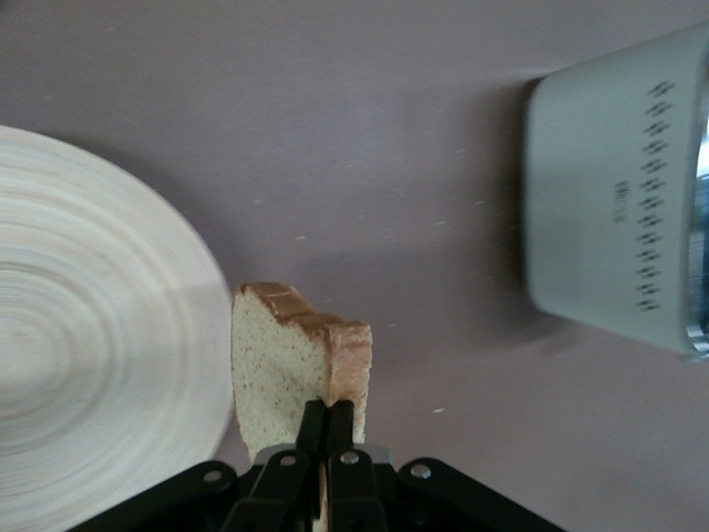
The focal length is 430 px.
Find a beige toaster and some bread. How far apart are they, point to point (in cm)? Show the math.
Beige toaster: at (615, 222), depth: about 34.3 cm
Bread: at (290, 364), depth: about 15.9 cm
Gap in the image plane: about 24.4 cm
Depth gap = 34.3 - 15.9 = 18.4 cm
Straight-line distance = sqrt(gap in the image plane^2 + depth gap^2) = sqrt(24.4^2 + 18.4^2) = 30.6 cm
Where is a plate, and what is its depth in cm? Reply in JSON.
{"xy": [89, 344], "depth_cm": 30.2}
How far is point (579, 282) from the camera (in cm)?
38.3
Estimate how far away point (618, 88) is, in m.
0.328
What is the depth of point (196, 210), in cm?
32.7
